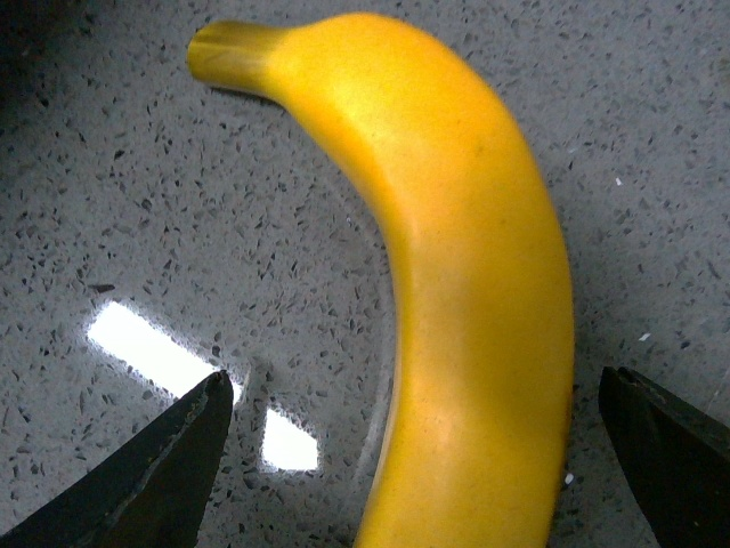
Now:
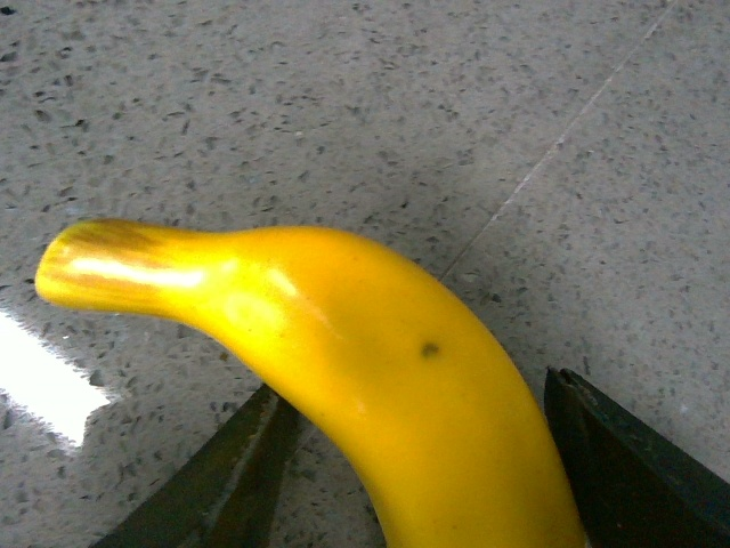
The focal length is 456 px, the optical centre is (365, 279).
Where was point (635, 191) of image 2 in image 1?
out of view
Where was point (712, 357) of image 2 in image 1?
out of view
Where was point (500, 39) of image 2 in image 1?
out of view
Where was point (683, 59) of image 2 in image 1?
out of view
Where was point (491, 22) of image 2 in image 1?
out of view
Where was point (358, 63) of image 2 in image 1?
out of view
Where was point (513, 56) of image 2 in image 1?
out of view
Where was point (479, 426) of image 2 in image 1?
moved
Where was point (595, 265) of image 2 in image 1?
out of view
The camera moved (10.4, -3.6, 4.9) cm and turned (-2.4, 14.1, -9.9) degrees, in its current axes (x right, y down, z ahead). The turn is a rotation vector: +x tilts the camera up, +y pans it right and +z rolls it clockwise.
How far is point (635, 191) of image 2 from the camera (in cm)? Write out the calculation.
In image 1: out of view, so can't triangulate
Depth: about 14.5 cm
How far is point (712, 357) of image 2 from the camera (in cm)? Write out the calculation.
In image 1: out of view, so can't triangulate
Depth: about 14.9 cm
